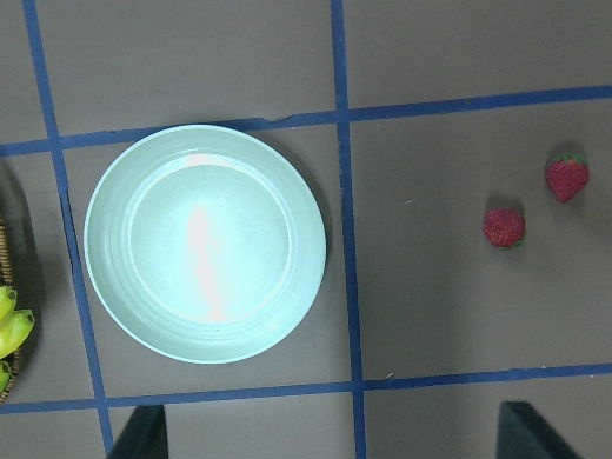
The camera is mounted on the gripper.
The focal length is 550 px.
Q1. If only a small patch of counter is free, is the plate at (205, 244) the worse one to put there rather than the strawberry at (566, 173)?
A1. yes

Q2. To slide the plate at (205, 244) away from the centre of the photo, which side of it should you push on, left or right?
A2. right

Q3. When packing a bag, which of the strawberry at (566, 173) or the plate at (205, 244) is the less bulky item to fit in?
A3. the strawberry

